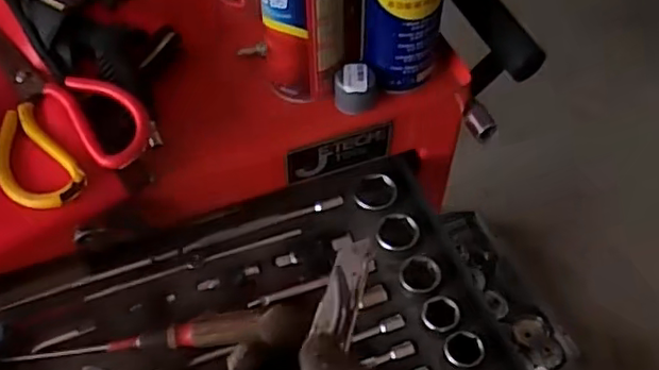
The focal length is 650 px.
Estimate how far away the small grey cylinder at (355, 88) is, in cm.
54.7
